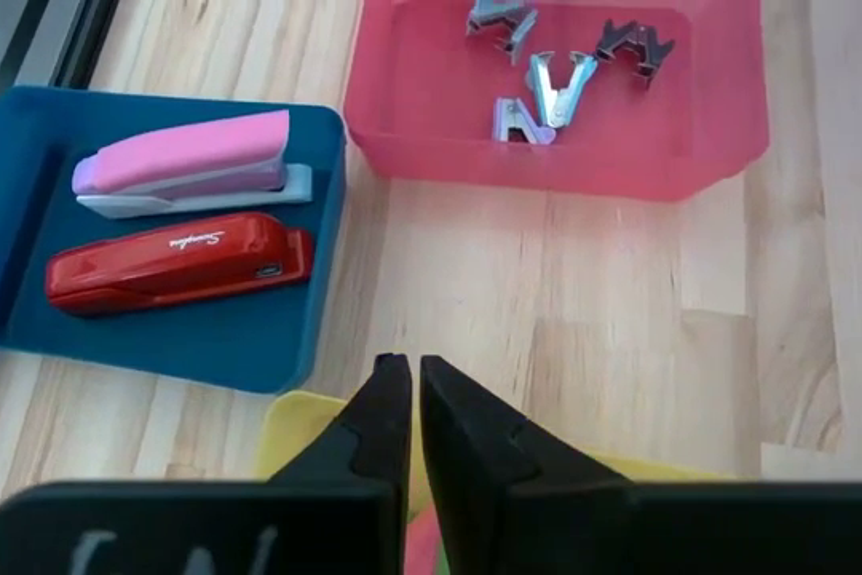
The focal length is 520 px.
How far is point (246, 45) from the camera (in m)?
0.437
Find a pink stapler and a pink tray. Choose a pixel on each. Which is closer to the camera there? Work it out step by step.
Pink stapler: at (203, 166), depth ≈ 33.3 cm
Pink tray: at (658, 141), depth ≈ 37.3 cm
Comparison: 33.3 < 37.3
Closer: pink stapler
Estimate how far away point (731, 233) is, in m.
0.351
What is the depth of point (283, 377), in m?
0.352
